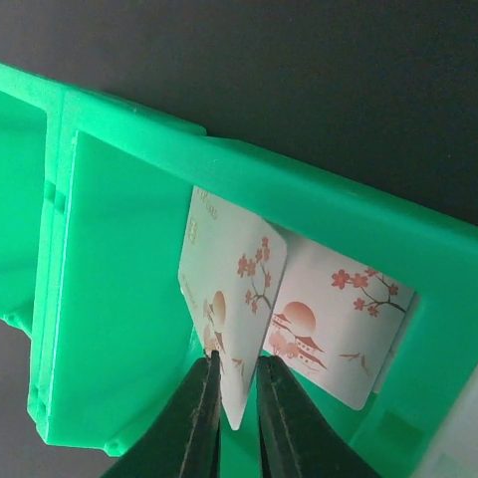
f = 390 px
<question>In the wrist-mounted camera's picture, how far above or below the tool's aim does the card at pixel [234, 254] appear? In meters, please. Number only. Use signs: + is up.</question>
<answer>0.017</answer>
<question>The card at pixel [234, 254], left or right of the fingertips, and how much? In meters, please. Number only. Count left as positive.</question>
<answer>0.001</answer>
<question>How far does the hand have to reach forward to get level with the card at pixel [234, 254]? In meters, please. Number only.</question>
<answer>0.031</answer>
